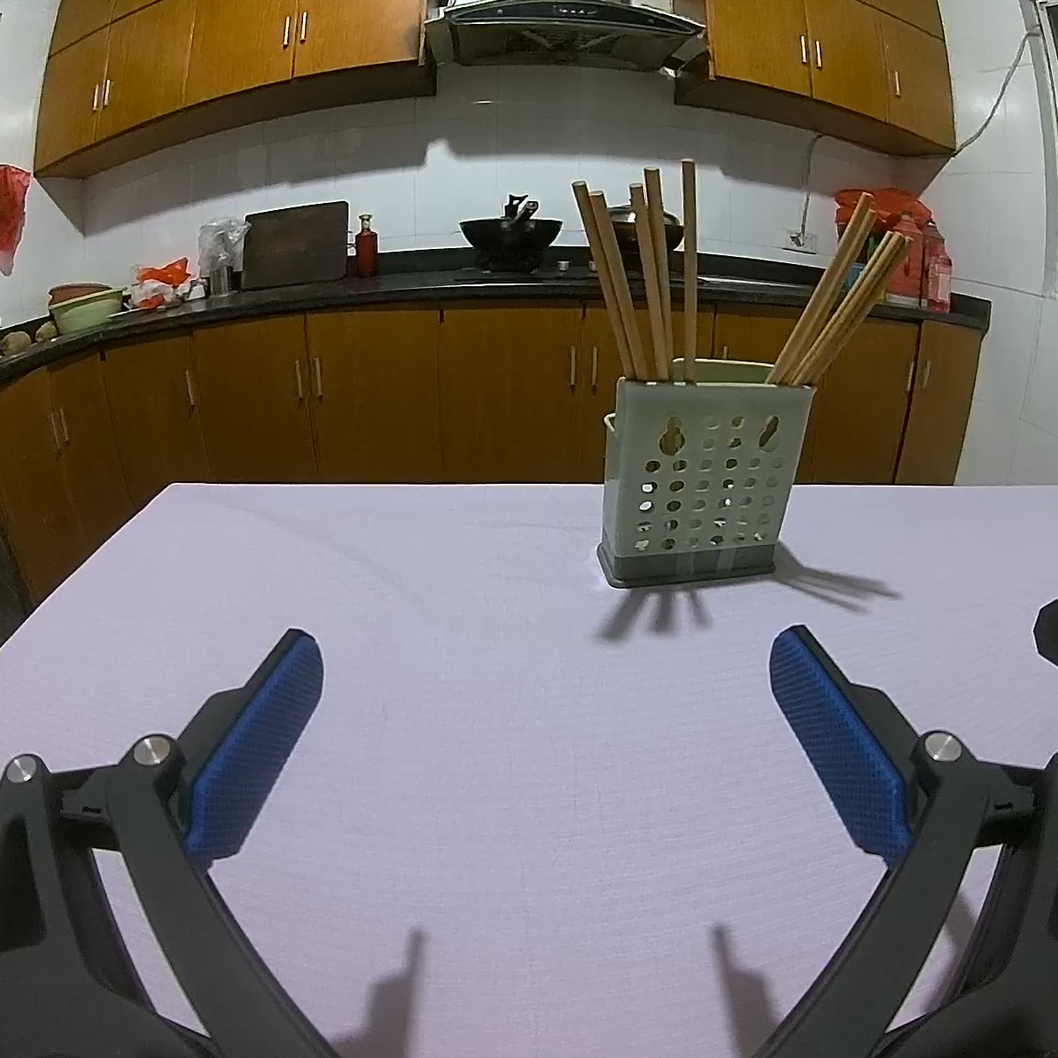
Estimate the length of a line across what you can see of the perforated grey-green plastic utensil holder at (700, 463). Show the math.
True size ≈ 15.7 cm
Edge pixels: (700, 579), (711, 360)
Apparent size = √((711 − 700)² + (579 − 360)²) = 219 px
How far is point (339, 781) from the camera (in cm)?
21.5
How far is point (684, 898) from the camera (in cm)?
16.4
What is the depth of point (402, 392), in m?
1.463
